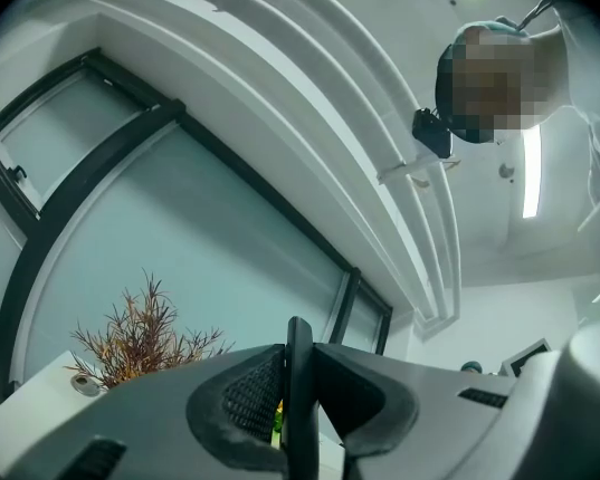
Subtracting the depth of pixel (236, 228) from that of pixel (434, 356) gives eighty-one centimetres.
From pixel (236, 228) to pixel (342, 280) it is ninety-three centimetres.
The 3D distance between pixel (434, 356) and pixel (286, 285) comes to two hundred fifty-one centimetres.
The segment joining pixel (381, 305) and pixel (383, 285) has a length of thirty-three centimetres.
